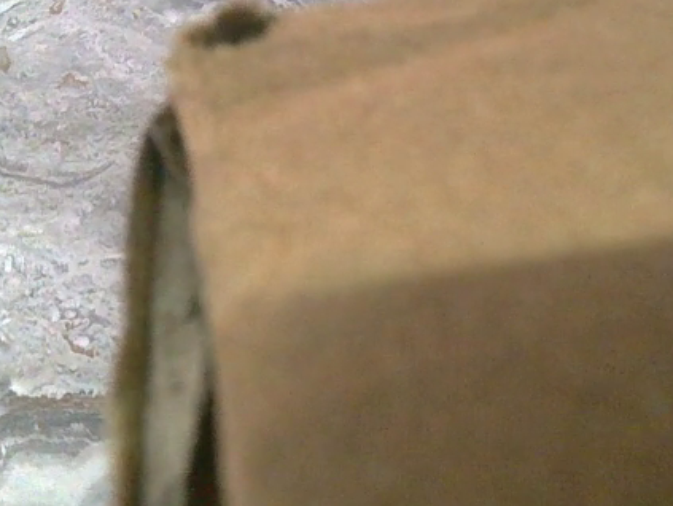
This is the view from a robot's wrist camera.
<question>Which has the larger distance to the camera, point (10, 284) or point (81, 443)?</question>
<answer>point (10, 284)</answer>
<question>As seen in the photo, which lies farther from the camera: point (94, 422) or point (37, 226)?</question>
<answer>point (37, 226)</answer>
<question>Is point (137, 132) nearer the camera than point (27, 476), or is it the reverse?</question>
<answer>point (27, 476)</answer>
<question>Please report the distance between the lens and point (126, 2). I need it in mm. No need to be exact. Say it as you would aloud.</question>
<answer>two hundred sixty-three millimetres</answer>
<question>How much distance lies between point (126, 2) and point (137, 132), point to point, in mm? No need to be exact. Say it as you would aloud.</question>
<answer>seventy-three millimetres</answer>
